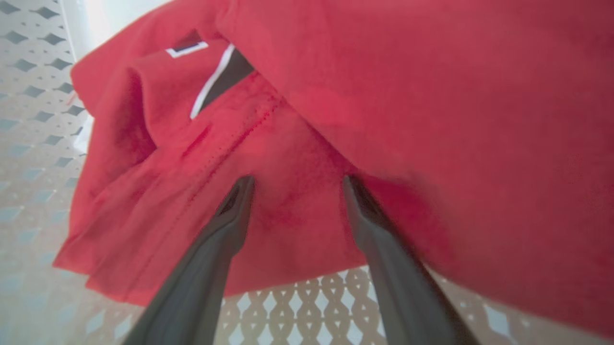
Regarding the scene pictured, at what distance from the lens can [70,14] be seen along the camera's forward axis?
12.0 cm

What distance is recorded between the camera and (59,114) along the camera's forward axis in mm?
122

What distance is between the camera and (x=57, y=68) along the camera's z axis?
119 millimetres

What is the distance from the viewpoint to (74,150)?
12.7 cm

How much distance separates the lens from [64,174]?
12.1 centimetres

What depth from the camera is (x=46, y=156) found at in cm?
11.4
